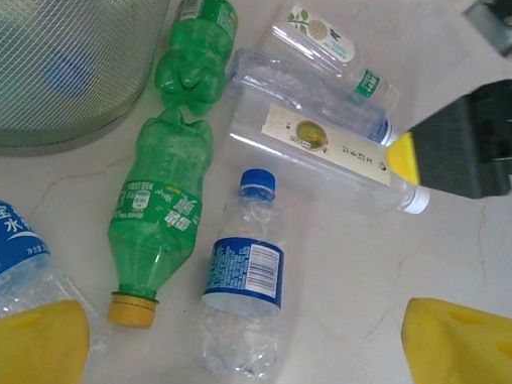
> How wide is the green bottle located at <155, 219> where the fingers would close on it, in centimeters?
5.6 cm, roughly.
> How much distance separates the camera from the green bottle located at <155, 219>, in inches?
Maybe 10.3 in.
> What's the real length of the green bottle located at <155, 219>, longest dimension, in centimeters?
Around 16.0 cm, longest side.
